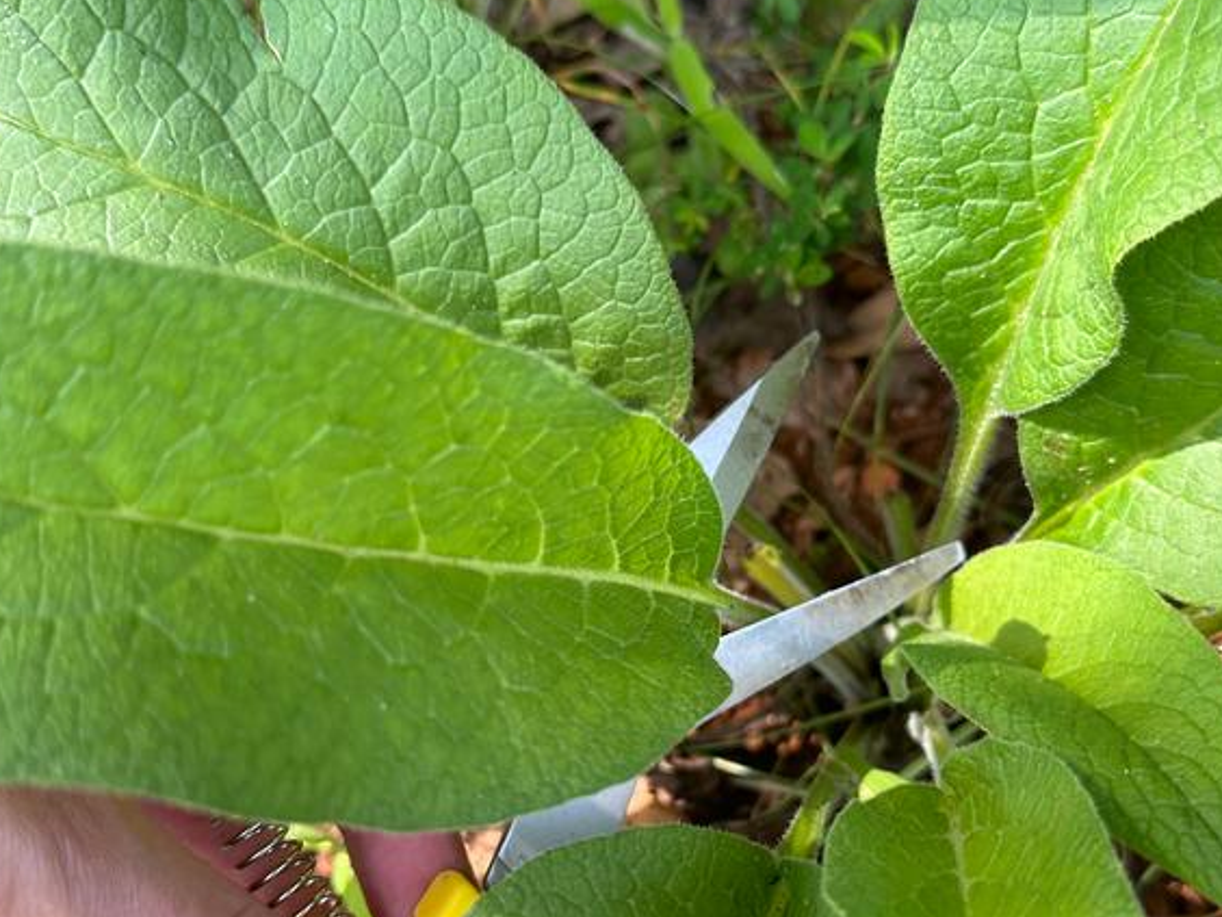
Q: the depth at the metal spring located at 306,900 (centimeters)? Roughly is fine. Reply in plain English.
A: The depth is 33 centimetres.
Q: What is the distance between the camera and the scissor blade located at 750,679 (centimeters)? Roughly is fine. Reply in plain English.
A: Somewhere near 34 centimetres.
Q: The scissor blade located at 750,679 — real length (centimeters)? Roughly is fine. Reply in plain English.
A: My estimate is 7 centimetres.
